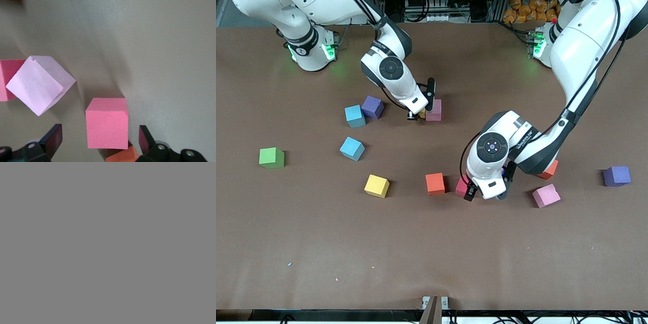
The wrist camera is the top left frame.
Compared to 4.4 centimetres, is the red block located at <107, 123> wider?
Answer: yes
